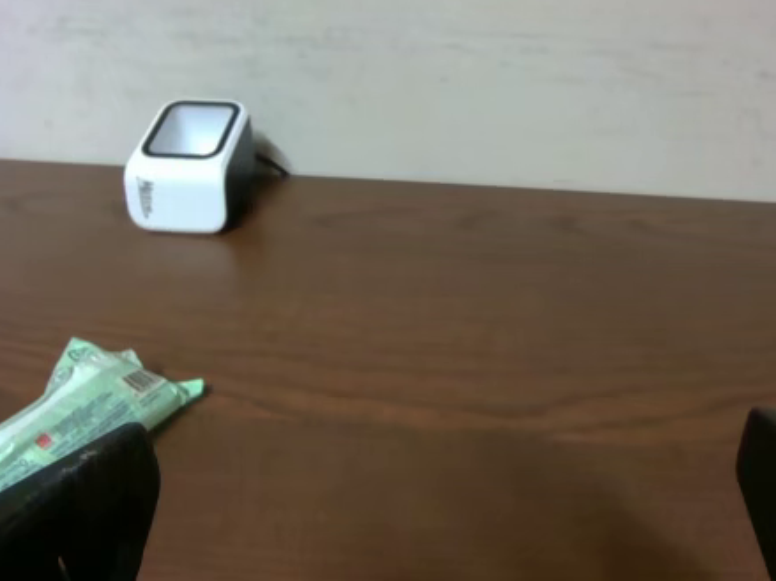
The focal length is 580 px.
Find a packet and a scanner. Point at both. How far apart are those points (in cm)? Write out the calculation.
Packet: pixel (43, 431), depth ≈ 27.0 cm
Scanner: pixel (188, 166), depth ≈ 47.4 cm
Gap in the image plane ≈ 16.0 cm
Depth gap = 47.4 - 27.0 = 20.4 cm
Straight-line distance = √(gap in the image plane² + depth gap²) = √(16.0² + 20.4²) = 25.9 cm
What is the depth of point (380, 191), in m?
0.584
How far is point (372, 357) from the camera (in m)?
0.365
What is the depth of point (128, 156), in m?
0.623
